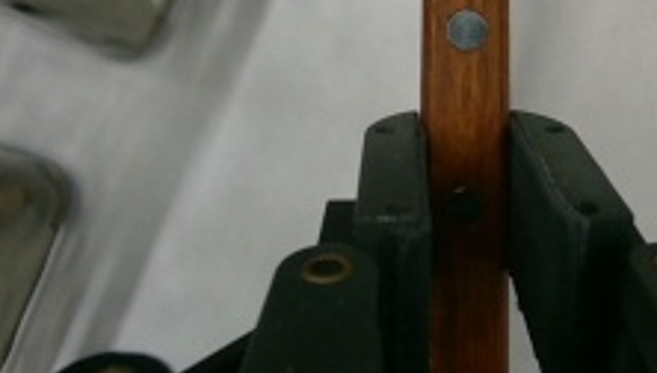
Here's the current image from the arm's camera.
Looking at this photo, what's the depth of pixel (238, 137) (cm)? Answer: 16.8 cm
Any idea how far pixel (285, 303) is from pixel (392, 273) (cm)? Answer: 1.3 cm
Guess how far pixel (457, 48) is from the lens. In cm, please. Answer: 8.3 cm
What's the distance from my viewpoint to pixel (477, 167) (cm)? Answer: 8.7 cm
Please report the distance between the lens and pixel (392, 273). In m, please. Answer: 0.071 m
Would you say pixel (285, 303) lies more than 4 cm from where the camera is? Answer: yep
